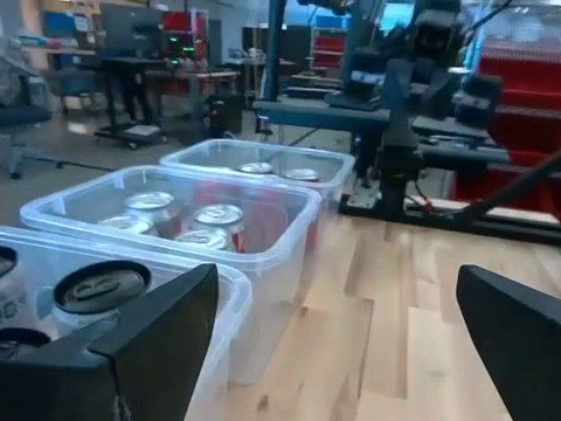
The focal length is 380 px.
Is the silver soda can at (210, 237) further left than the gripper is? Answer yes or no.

Yes

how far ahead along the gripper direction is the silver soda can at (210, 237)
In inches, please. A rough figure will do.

10 in

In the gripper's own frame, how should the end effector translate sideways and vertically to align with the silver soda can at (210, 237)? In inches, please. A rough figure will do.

Left 4 in, down 4 in

